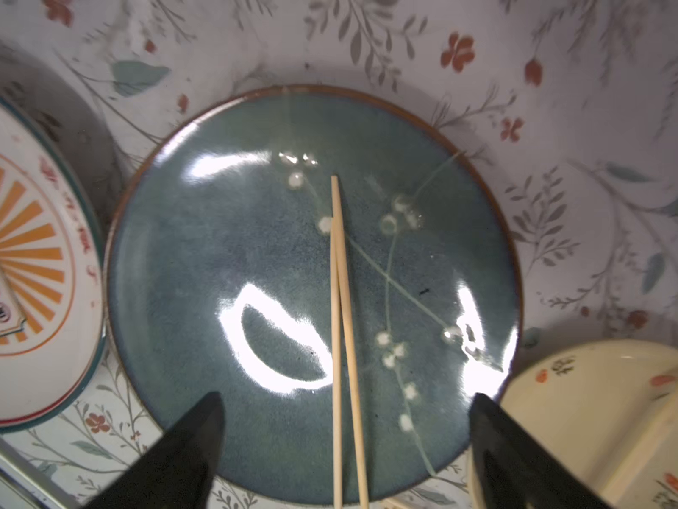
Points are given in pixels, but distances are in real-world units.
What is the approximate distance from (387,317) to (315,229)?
6.3 cm

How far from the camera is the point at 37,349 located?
0.188 meters

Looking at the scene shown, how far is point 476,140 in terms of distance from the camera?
148 mm

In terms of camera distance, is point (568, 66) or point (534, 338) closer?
point (568, 66)

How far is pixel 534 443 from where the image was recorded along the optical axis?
0.235 feet

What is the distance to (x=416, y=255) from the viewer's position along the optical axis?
15.2 centimetres

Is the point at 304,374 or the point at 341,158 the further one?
the point at 304,374

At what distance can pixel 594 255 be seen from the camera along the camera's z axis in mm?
156

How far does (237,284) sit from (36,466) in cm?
21.6

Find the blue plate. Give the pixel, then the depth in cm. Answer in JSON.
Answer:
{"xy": [207, 264], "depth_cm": 15.9}

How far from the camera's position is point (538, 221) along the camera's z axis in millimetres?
154

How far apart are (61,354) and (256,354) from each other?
124mm

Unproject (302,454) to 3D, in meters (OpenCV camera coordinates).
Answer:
(-0.022, 0.115, 0.179)

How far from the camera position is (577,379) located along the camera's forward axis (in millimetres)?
166

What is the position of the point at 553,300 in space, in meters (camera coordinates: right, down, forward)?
(0.126, 0.025, 0.163)

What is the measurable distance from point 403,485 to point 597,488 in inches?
5.09

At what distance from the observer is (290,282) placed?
0.537 ft
